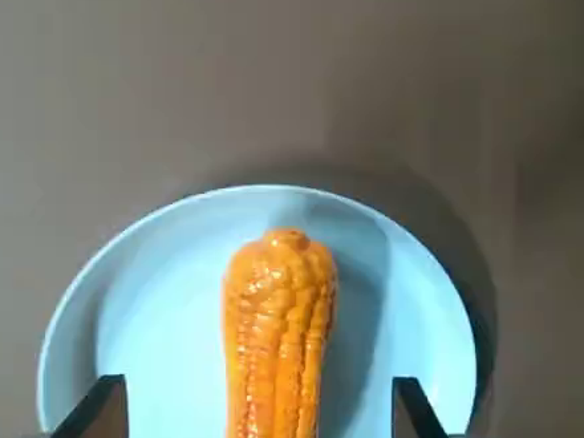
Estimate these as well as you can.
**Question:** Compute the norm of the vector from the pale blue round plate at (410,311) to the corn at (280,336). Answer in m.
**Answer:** 0.069 m

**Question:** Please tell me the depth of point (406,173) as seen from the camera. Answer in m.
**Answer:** 0.221 m

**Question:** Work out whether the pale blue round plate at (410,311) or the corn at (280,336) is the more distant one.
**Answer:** The pale blue round plate

